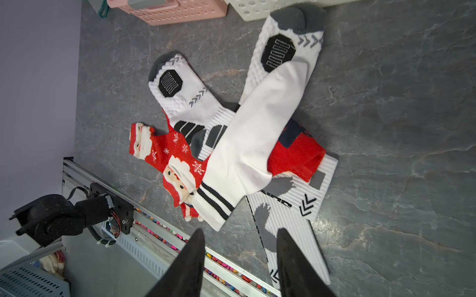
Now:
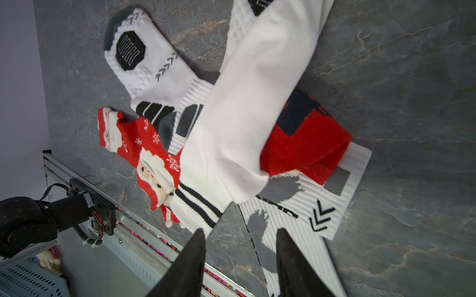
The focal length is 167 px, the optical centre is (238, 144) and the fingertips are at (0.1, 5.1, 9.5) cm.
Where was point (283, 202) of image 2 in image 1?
[281, 195]
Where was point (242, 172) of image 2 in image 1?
[254, 172]
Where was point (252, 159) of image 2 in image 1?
[262, 163]
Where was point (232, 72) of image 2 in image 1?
[249, 106]
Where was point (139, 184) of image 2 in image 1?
[164, 185]
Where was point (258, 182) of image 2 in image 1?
[265, 179]
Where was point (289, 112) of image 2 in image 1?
[286, 133]
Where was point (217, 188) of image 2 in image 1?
[233, 185]
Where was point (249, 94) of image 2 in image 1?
[260, 121]
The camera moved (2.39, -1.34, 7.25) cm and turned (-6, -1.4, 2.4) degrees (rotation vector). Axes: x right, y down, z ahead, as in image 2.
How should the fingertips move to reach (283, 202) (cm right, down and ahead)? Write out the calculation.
In image 1: (281, 195)
Lens distortion: small
Without the rotation = (281, 195) rotated by (6, 1.4, -2.4) degrees = (286, 175)
Shift in y = 175 - 202 = -27 px
Pixels from centre = 175 - 144 = 31 px
Depth = (focal length * move down - pixels from centre * move ahead) / shift = (167 * (-1.34) - 31 * 7.25) / (-27) = (-223.78 - 224.75) / (-27) = -448.53 / (-27) = 16.6 cm
Right of the camera: about 4.4 cm
Down from the camera: about 5.4 cm
From the fingertips = (right, down, depth) - fingertips = (4.4, 5.4, 16.6) - (0.1, 5.1, 9.5) = (4.3, 0.3, 7.1) cm
If I closed now, would that point be between the fingertips? no
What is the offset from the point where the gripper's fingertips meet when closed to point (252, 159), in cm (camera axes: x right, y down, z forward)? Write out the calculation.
In image 1: (262, 163)
Lens distortion: small
Without the rotation = (262, 163) rotated by (6, 1.4, -2.4) degrees = (266, 144)
Shift in y = 144 - 159 = -15 px
Pixels from centre = 144 - 144 = 0 px
Depth = (focal length * move down - pixels from centre * move ahead) / shift = (167 * (-1.34) - 0 * 7.25) / (-15) = (-223.78 - 0) / (-15) = -223.78 / (-15) = 14.9 cm
Right of the camera = (x - centre x) * depth / focal length = (252 - 238) * 14.9 / 167 = 1.2 cm
Down from the camera = (y - centre y) * depth / focal length = (159 - 144) * 14.9 / 167 = 1.3 cm
From the fingertips = (right, down, depth) - fingertips = (1.2, 1.3, 14.9) - (0.1, 5.1, 9.5) = (1.1, -3.8, 5.4) cm
If I closed now, would that point be between the fingertips? no
